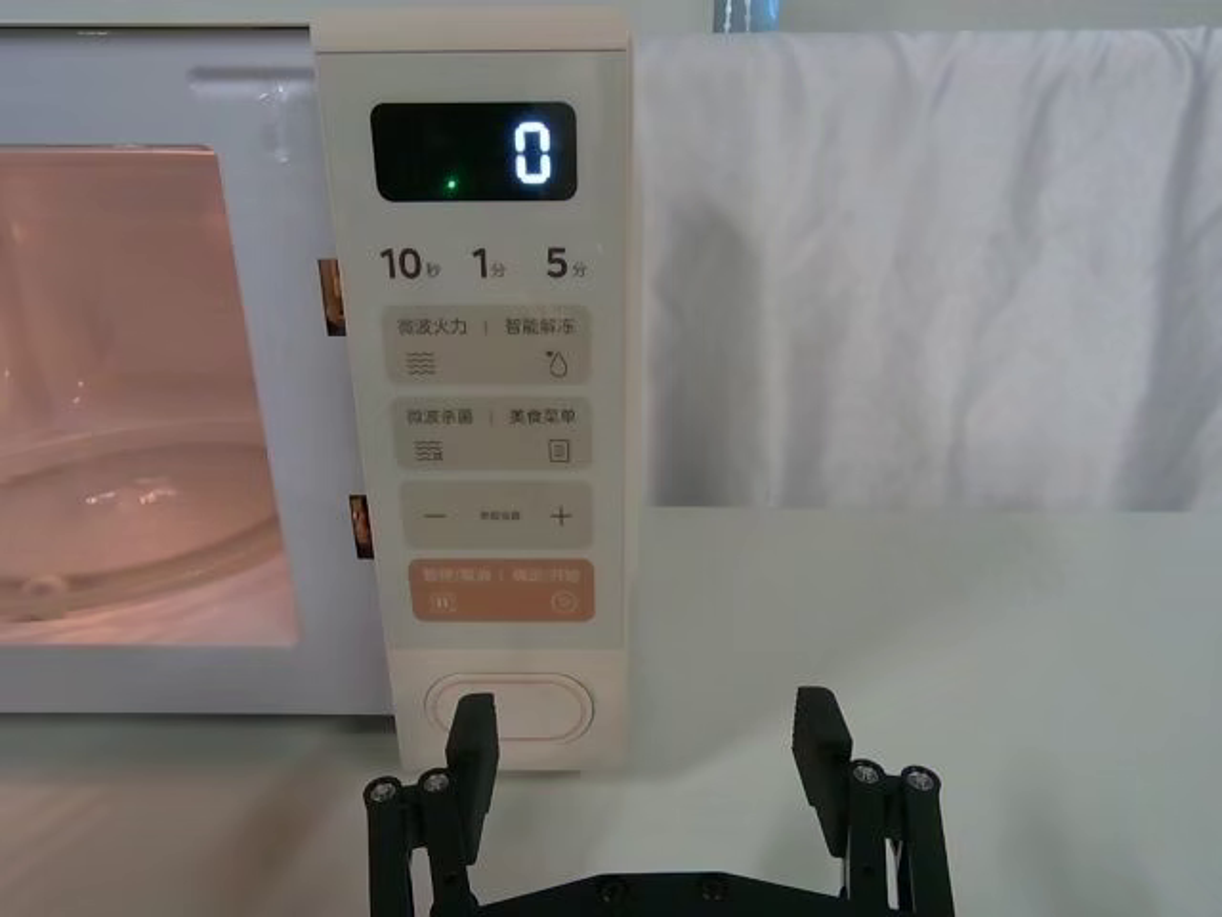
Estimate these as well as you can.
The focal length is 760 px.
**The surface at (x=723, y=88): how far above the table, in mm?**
The surface at (x=723, y=88) is 265 mm above the table.

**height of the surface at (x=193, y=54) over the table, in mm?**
Measured up from the table, the surface at (x=193, y=54) is at 241 mm.

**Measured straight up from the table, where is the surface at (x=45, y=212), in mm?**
The surface at (x=45, y=212) is 181 mm above the table.

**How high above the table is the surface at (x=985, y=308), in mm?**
The surface at (x=985, y=308) is 123 mm above the table.

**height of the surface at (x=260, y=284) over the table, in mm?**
The surface at (x=260, y=284) is 185 mm above the table.

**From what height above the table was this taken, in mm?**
The lens's height over the table is 219 mm.

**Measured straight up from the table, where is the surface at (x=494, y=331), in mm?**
Measured up from the table, the surface at (x=494, y=331) is at 173 mm.

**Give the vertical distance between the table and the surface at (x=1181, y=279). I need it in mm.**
The surface at (x=1181, y=279) is 149 mm above the table.

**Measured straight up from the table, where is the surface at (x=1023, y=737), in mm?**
Measured up from the table, the surface at (x=1023, y=737) is at 0 mm.

